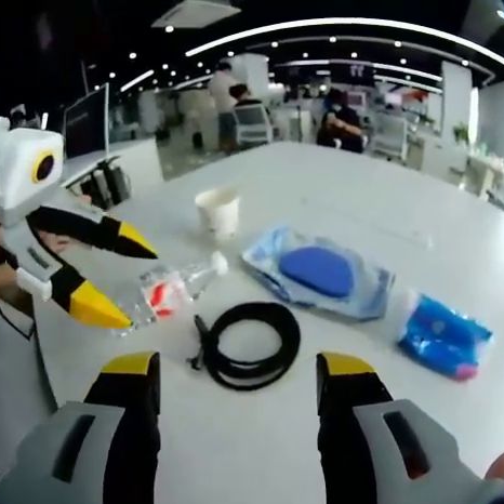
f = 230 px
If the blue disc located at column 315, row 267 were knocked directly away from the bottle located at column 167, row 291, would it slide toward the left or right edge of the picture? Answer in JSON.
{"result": "right"}
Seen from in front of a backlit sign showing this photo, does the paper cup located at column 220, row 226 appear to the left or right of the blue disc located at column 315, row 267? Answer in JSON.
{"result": "left"}
